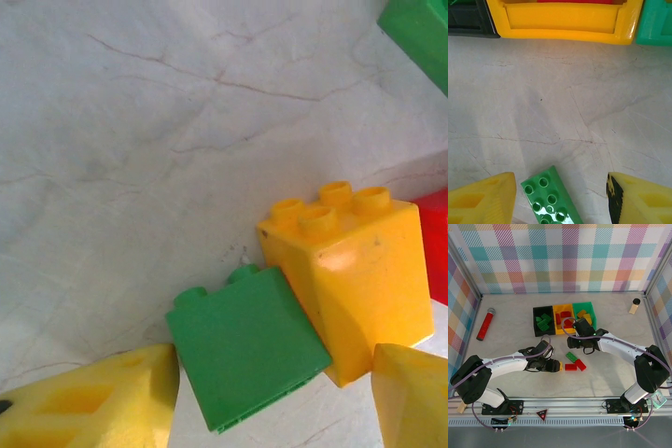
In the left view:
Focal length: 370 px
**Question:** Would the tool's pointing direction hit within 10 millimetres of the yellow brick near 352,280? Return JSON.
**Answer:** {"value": false}

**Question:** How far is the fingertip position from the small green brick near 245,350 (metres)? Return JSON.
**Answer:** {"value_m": 0.010}

